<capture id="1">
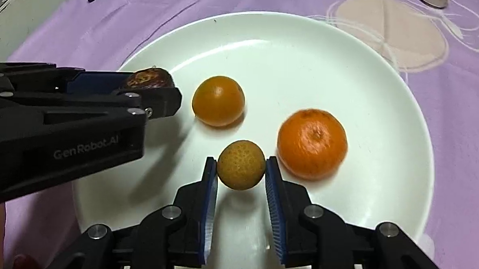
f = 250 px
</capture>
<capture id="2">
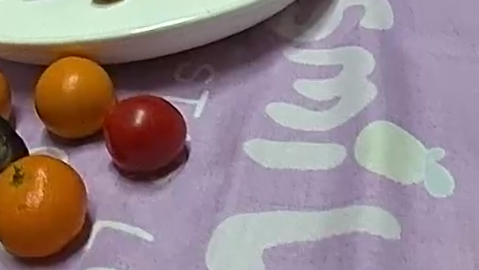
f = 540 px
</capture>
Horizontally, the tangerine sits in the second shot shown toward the left.
